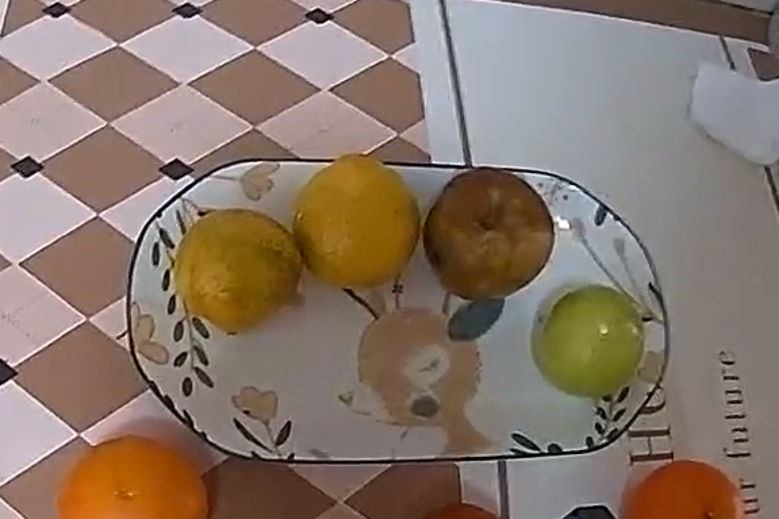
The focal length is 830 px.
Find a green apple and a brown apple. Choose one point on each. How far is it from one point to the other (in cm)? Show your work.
Green apple: at (591, 338), depth ≈ 36.0 cm
Brown apple: at (488, 231), depth ≈ 37.5 cm
Gap across the image ≈ 6.8 cm
Depth gap = 37.5 - 36.0 = 1.5 cm
Total distance = √(gap across the image² + depth gap²) = √(6.8² + 1.5²) = 7.0 cm
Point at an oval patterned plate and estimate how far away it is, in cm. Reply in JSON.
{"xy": [342, 433], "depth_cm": 38.1}
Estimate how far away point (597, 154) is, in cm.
47.8
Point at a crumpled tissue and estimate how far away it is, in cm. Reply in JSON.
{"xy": [741, 107], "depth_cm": 49.3}
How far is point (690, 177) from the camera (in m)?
0.478
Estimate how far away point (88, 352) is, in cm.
40.3
